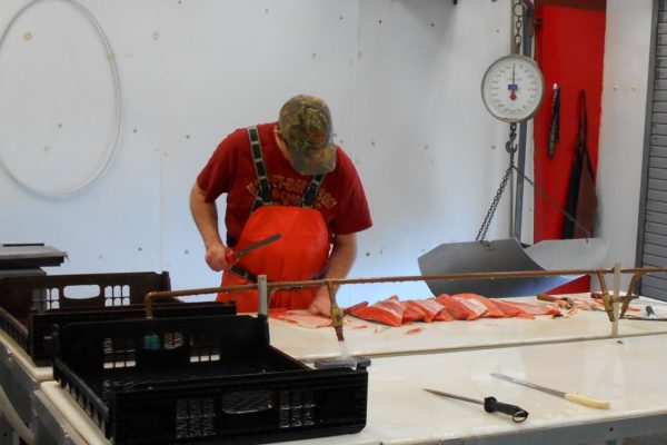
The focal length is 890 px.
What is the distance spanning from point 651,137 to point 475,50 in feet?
3.92

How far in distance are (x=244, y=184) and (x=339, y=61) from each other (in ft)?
5.89

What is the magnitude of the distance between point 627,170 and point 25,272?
3761 millimetres

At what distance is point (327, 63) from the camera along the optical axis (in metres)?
4.88

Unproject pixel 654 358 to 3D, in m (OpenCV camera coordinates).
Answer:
(0.94, 0.40, 2.59)

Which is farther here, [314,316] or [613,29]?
[613,29]

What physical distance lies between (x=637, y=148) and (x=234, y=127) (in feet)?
8.34

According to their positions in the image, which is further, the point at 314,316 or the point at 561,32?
the point at 561,32

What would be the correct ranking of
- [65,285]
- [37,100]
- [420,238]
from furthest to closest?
1. [420,238]
2. [37,100]
3. [65,285]

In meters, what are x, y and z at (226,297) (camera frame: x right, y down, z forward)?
(-0.40, 0.28, 3.33)

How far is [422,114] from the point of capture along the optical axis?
5305 mm

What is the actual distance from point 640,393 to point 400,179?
3164 millimetres

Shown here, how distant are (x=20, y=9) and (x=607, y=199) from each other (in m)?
3.69

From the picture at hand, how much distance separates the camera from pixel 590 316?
3191mm

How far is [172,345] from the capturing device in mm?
2074

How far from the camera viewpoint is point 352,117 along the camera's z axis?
5012 mm

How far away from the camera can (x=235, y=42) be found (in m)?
4.61

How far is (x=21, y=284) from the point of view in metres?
2.60

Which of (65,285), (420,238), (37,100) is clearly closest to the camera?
(65,285)

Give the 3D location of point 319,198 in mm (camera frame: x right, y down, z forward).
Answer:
(-52, -89, 3309)

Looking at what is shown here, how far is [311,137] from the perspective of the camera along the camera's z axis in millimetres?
3076

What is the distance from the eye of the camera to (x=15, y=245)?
3.66 m

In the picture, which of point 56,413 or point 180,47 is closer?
point 56,413
